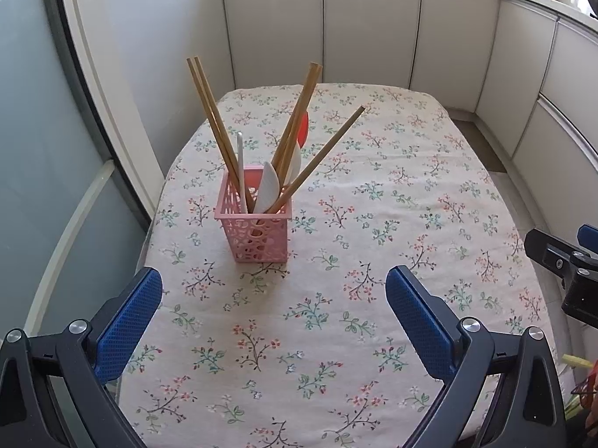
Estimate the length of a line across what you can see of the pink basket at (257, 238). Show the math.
Physical size ~ 7.5 cm
Edge pixels: (214, 215), (287, 222)
Apparent size = sqrt((287 - 214)**2 + (222 - 215)**2) = 73 px
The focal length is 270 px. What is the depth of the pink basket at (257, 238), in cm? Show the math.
Distance from the camera = focal length * physical size / apparent size = 270 * 7.5 / 73 = 27.7 cm
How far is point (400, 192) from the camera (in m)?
0.41
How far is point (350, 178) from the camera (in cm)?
44.3
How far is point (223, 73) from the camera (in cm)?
102.6
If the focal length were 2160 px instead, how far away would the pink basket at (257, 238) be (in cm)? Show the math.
Distance from the camera = focal length * physical size / apparent size = 2160 * 7.5 / 73 = 221.9 cm
